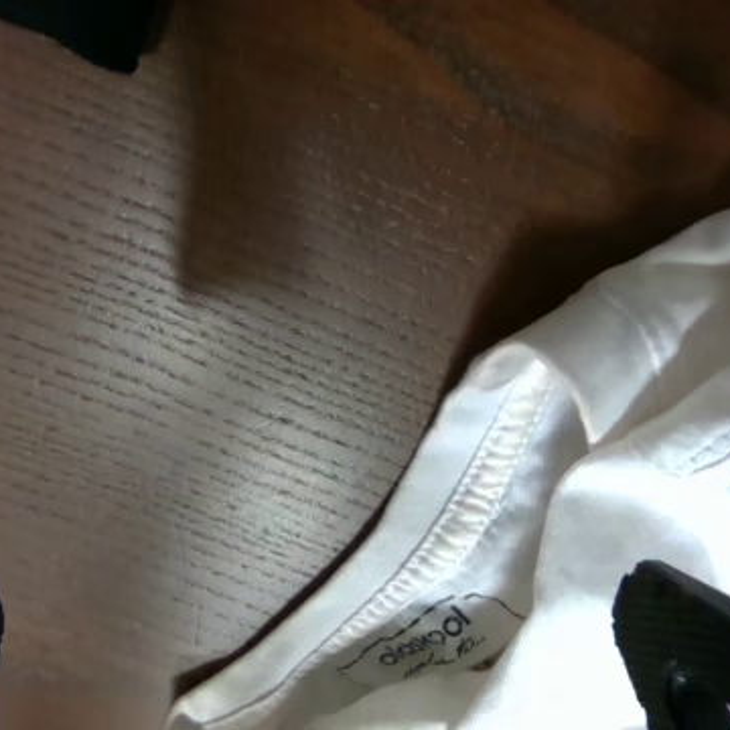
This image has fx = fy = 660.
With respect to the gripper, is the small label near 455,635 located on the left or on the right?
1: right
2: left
1
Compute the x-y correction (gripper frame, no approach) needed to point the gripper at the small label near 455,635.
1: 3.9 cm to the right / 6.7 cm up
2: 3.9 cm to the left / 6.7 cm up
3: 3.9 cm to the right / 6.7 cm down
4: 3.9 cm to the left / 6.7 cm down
3
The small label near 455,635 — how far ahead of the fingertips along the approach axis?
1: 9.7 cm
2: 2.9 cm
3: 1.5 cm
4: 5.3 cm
4
